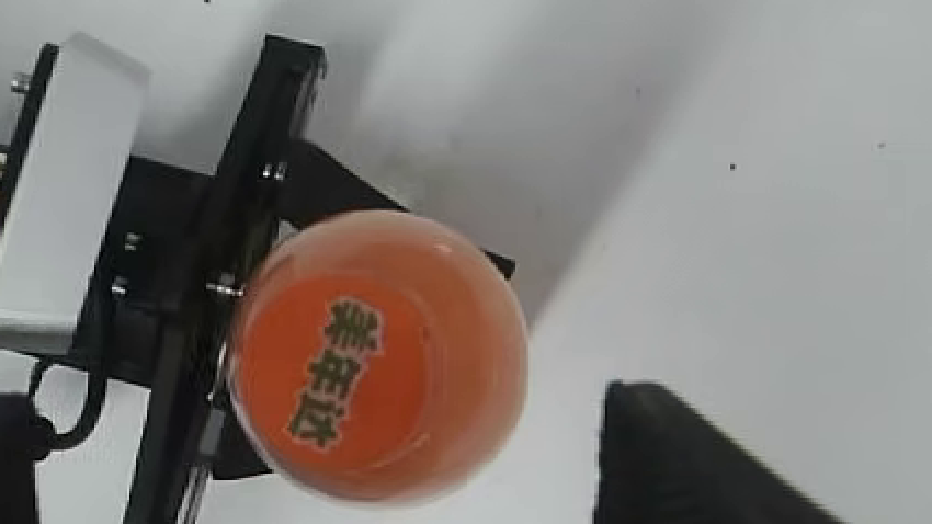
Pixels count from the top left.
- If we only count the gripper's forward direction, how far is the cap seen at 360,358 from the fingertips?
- 1.3 in.
